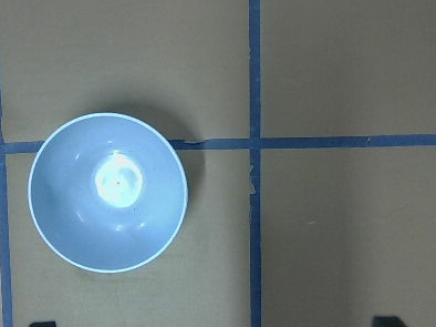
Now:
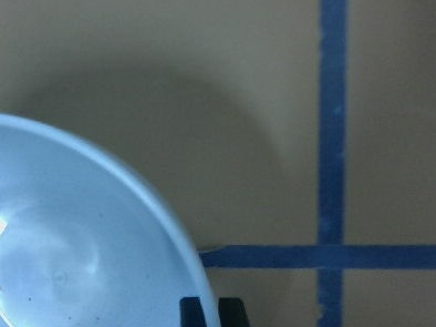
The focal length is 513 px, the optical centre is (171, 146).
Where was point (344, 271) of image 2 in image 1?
[261, 149]
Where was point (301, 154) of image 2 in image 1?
[242, 102]
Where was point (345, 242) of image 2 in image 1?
[261, 136]
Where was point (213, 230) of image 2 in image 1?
[206, 134]
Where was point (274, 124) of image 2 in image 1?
[231, 90]
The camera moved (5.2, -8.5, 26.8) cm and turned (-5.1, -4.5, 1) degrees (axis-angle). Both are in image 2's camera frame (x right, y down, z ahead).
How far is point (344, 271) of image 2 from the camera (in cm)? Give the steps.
Same point in image 1: (261, 149)
Lens distortion: small
Corrected for the turn = (261, 149) rotated by (5.1, 4.5, -1) degrees = (303, 101)
Parallax in y = 101 − 271 = -170 px
Pixels from centre = 101 − 146 = -45 px
Depth = (focal length × move down − pixels from centre × move ahead) ÷ parallax = (513 × (-8.5) − (-45) × 26.8) ÷ (-170) = (-4360.5 − (-1206)) ÷ (-170) = -3154.5 ÷ (-170) = 18.6 cm
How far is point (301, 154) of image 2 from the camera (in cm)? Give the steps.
Same point in image 1: (242, 102)
Lens distortion: small
Corrected for the turn = (242, 102) rotated by (5.1, 4.5, -1) degrees = (284, 53)
Parallax in y = 53 − 154 = -101 px
Pixels from centre = 53 − 146 = -93 px
Depth = (focal length × move down − pixels from centre × move ahead) ÷ parallax = (513 × (-8.5) − (-93) × 26.8) ÷ (-101) = (-4360.5 − (-2492.4)) ÷ (-101) = -1868.1 ÷ (-101) = 18.5 cm
